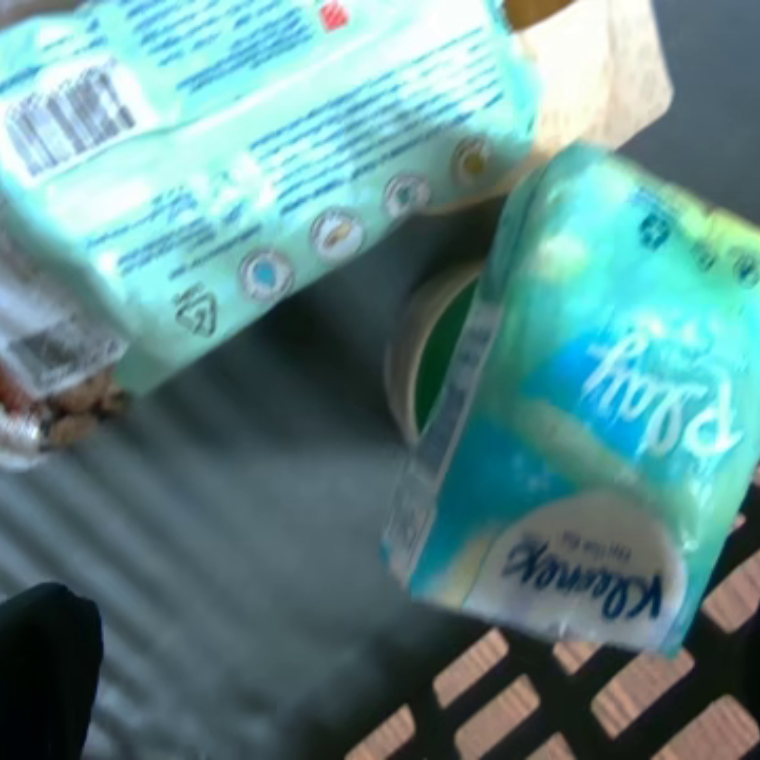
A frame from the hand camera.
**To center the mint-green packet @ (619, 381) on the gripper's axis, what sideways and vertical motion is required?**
right by 3.2 cm, up by 2.6 cm

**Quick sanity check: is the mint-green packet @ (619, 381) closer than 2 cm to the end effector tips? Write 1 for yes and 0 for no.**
0

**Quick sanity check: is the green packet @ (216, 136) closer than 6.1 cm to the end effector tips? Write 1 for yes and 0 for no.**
0

